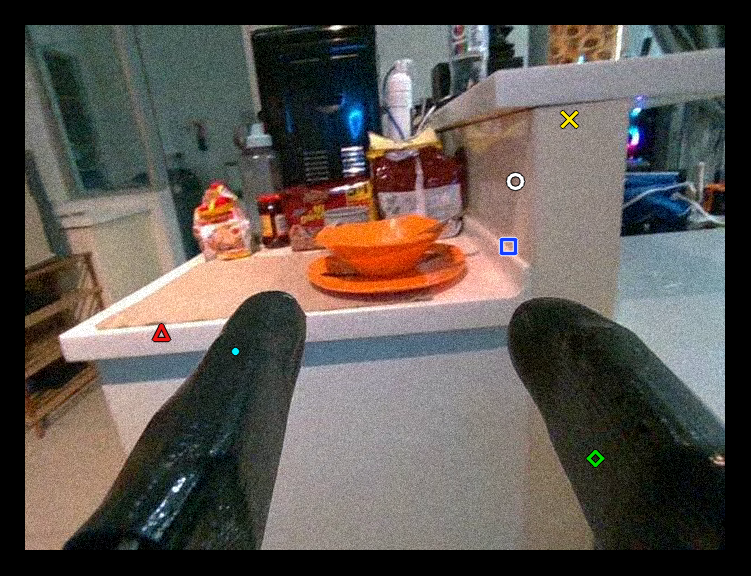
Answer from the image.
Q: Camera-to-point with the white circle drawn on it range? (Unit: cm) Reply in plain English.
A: The depth is 52.9 centimeters.
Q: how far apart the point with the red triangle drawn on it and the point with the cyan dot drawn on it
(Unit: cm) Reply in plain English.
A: Just about 51.8 centimeters.
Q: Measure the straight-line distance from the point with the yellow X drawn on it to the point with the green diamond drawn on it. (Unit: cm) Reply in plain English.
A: Looks like 44.5 centimeters.
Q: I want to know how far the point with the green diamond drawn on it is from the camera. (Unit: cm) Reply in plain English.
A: Maybe 7.2 centimeters.
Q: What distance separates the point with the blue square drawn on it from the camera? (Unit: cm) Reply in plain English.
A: 57.8 centimeters, roughly.
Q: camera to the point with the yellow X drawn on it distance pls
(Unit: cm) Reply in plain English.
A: 44.1 centimeters.
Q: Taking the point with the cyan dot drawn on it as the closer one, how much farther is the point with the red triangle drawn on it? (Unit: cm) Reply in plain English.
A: I'd say 46.0 centimeters.
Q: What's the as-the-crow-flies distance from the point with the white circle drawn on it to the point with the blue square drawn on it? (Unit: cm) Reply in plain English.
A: I get 8.8 centimeters.
